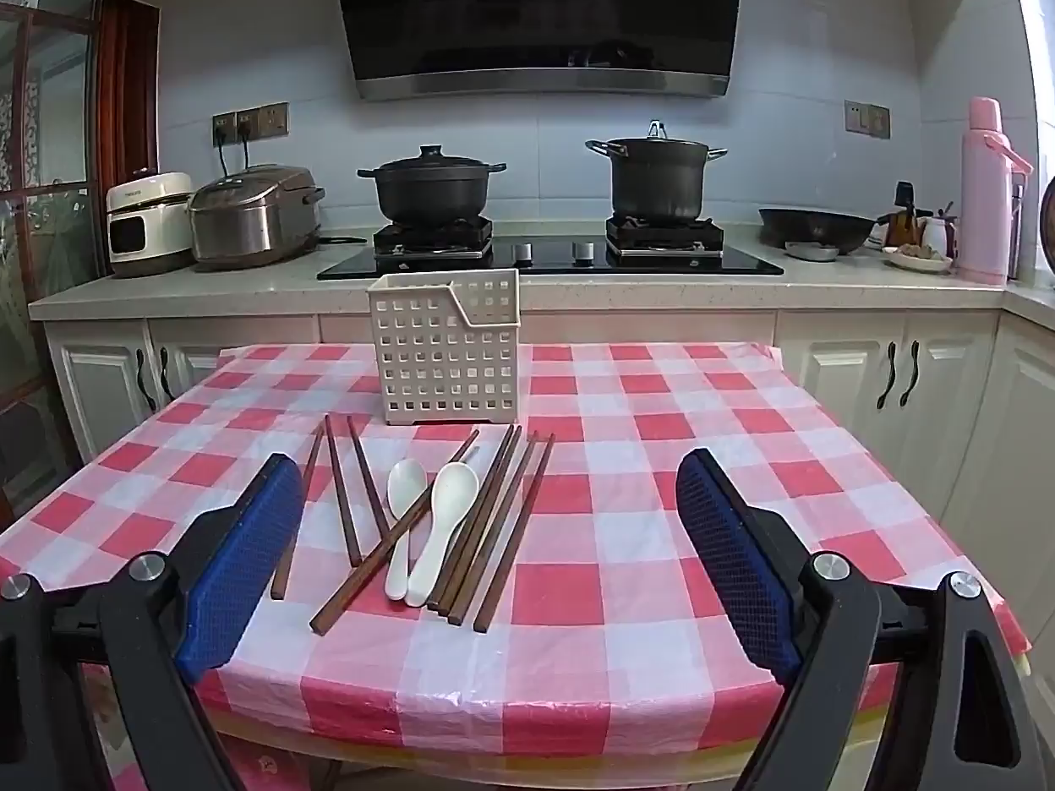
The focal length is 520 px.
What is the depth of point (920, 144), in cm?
112.4
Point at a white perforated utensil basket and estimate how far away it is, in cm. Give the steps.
Position in the image: (446, 330)
Edges: (375, 348), (517, 345)
Size in pixels = sqrt((517 - 375)^2 + (348 - 345)^2) = 142 px
True size ≈ 14.2 cm
Depth = focal length * true size / size in pixels = 520 * 14.2 / 142 = 52.0 cm
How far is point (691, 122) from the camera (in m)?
1.217
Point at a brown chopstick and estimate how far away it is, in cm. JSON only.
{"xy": [512, 543], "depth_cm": 35.0}
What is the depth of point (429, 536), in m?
0.339
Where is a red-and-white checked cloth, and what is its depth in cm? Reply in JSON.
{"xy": [611, 650], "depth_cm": 25.0}
